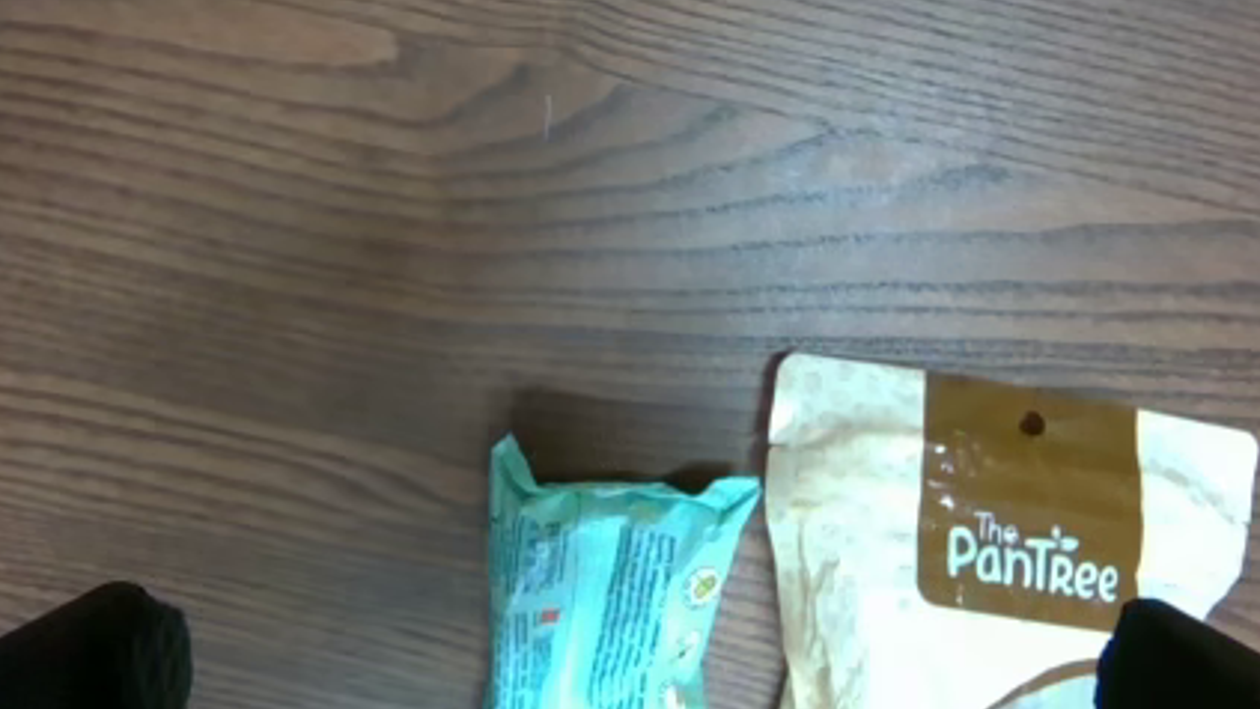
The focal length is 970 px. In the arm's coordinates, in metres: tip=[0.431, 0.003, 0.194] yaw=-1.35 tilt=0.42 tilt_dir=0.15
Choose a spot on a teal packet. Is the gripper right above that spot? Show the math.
Teal packet: pixel (609, 552)
Spot straight below the gripper: (609, 386)
Gap right in the picture ≈ 0.000 m
Gap up in the picture ≈ -0.042 m
Picture right, in the arm's axes = (cos(yaw), sin(yaw)) = (cos(-1.35), sin(-1.35)) = (0.219, -0.976)
Picture up, in the arm's axes = (-sin(yaw), cos(yaw)) = (0.976, 0.219)
Move = gap right × picture right + gap up × picture up = 0.000 × (0.219, -0.976) + (-0.042) × (0.976, 0.219) = (-0.041, -0.009) m
Target = tip + move = (0.431, 0.003) + (-0.041, -0.009) = (0.390, -0.006) m
Distance to move = √((-0.041)² + (-0.009)²) = 0.042 m
Lined up (within 0.02 m)? 0.042 ≥ 0.02, so no
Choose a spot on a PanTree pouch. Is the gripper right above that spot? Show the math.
PanTree pouch: pixel (984, 507)
Spot straight below the gripper: (609, 386)
Gap right in the picture ≈ 0.107 m
Gap up in the picture ≈ -0.031 m
Picture right, in the arm's axes = (cos(yaw), sin(yaw)) = (cos(-1.35), sin(-1.35)) = (0.219, -0.976)
Picture up, in the arm's axes = (-sin(yaw), cos(yaw)) = (0.976, 0.219)
Move = gap right × picture right + gap up × picture up = 0.107 × (0.219, -0.976) + (-0.031) × (0.976, 0.219) = (-0.007, -0.111) m
Target = tip + move = (0.431, 0.003) + (-0.007, -0.111) = (0.424, -0.108) m
Distance to move = √((-0.007)² + (-0.111)²) = 0.111 m
Lined up (within 0.02 m)? 0.111 ≥ 0.02, so no
